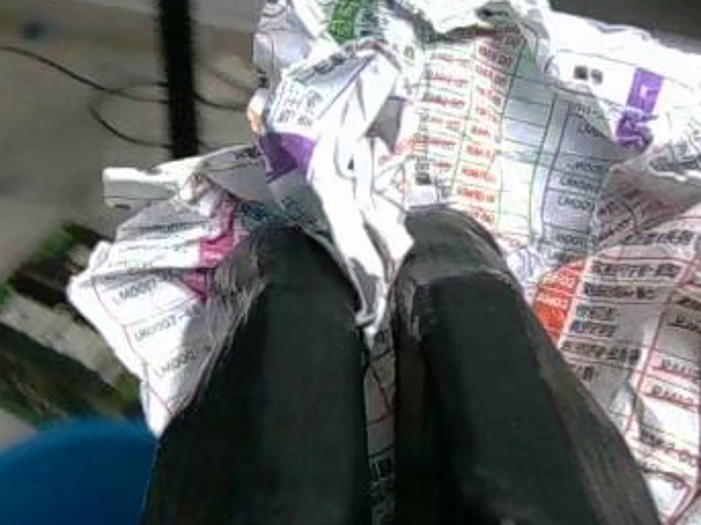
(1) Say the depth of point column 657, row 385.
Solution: It's about 9.8 centimeters away.
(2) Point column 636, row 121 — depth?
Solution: About 10.3 centimeters from the camera.
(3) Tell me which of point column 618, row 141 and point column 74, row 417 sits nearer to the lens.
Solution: Point column 618, row 141 sits closer.
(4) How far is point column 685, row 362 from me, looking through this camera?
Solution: Depth: 9.8 centimeters.
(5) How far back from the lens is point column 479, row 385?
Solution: The depth is 6.4 centimeters.
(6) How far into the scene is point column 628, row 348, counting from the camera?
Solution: Depth: 10.0 centimeters.
